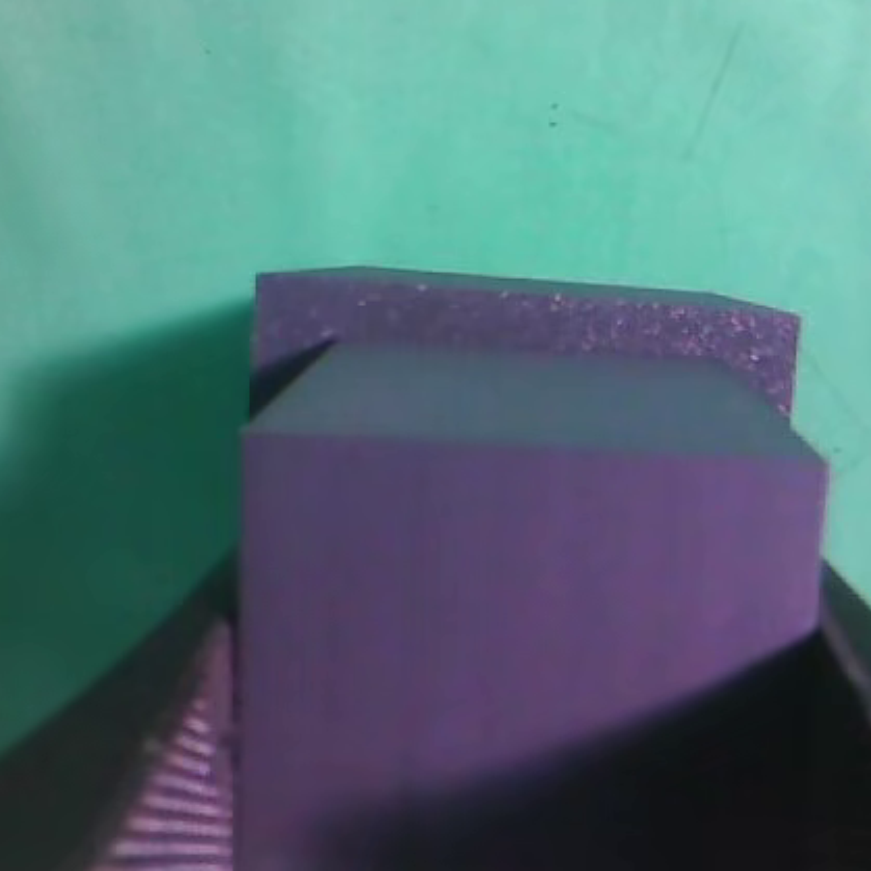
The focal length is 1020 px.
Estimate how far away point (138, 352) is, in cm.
23.4
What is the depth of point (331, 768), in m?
0.095
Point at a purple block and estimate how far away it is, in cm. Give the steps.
Pixel: (508, 549)
Edges: (242, 606), (816, 619)
Apparent span = sqrt((816 - 242)^2 + (619 - 606)^2) = 574 px
Real span ≈ 5.3 cm
Depth = focal length * real span / apparent span = 1020 * 5.3 / 574 = 9.4 cm
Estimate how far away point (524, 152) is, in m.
0.228
